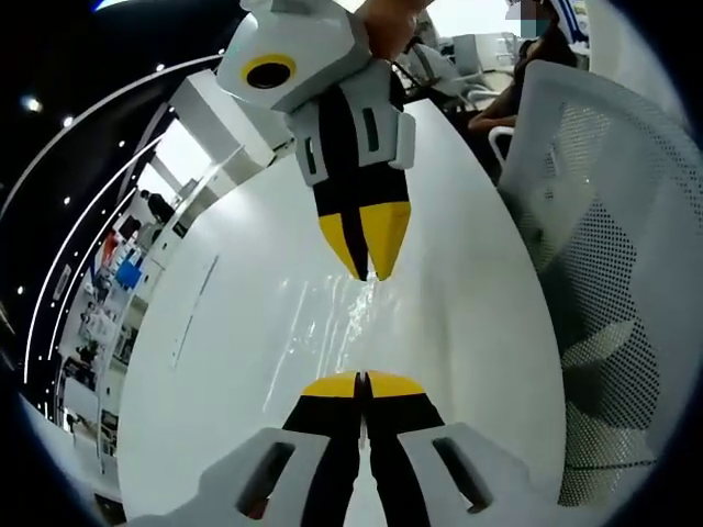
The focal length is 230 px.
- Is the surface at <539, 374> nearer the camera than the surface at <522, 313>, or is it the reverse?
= surface at <539, 374>
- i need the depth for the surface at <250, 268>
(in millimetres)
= 388
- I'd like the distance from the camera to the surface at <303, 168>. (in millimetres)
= 150
